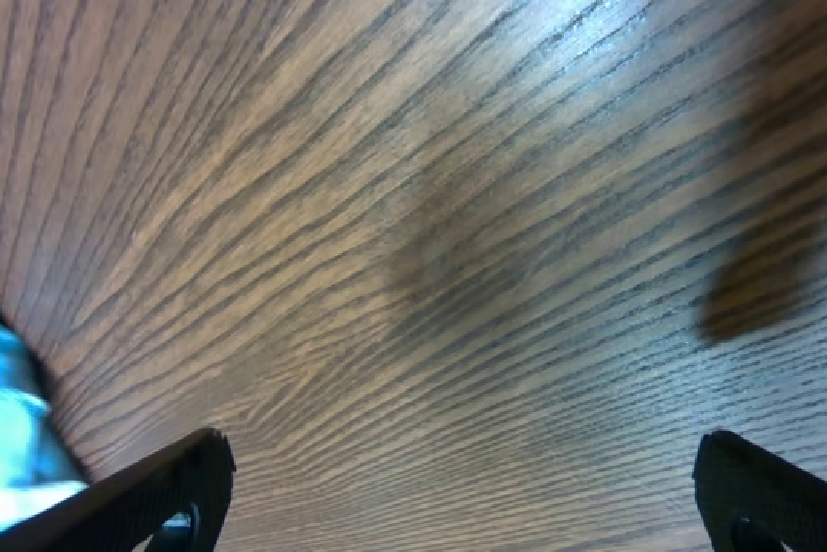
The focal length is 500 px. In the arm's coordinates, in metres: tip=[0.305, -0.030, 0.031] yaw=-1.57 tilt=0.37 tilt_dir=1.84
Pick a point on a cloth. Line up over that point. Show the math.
Cloth: at (13, 416)
Spot straight below the gripper: (518, 334)
Gap right in the image ≈ -0.257 m
Gap up in the image ≈ -0.113 m
Image right, in the arm's axes = (cos(yaw), sin(yaw)) = (cos(-1.57), sin(-1.57)) = (0.001, -1.000)
Image up, in the arm's axes = (-sin(yaw), cos(yaw)) = (1.000, 0.001)
Move = gap right × image right + gap up × image up = -0.257 × (0.001, -1.000) + (-0.113) × (1.000, 0.001) = (-0.113, 0.257) m
New position = tip + move = (0.305, -0.030) + (-0.113, 0.257) = (0.192, 0.227) m
Length of the move = √((-0.113)² + 0.257²) = 0.281 m
Lined up to begin with (within 0.02 m)? 0.281 ≥ 0.02, so no
